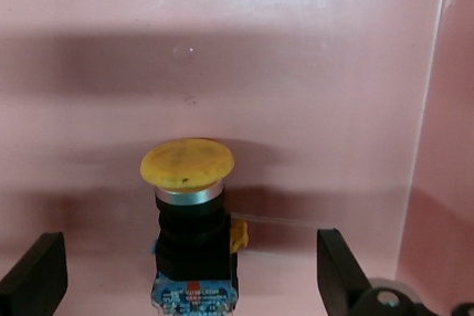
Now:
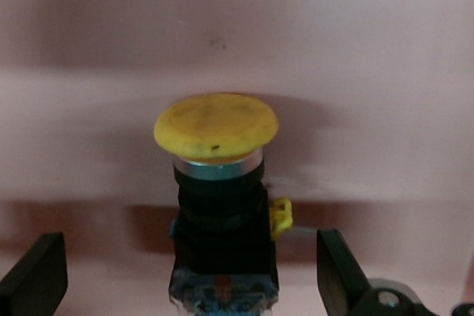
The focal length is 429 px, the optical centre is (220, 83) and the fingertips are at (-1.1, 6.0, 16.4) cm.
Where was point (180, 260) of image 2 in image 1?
[160, 270]
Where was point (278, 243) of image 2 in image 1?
[239, 255]
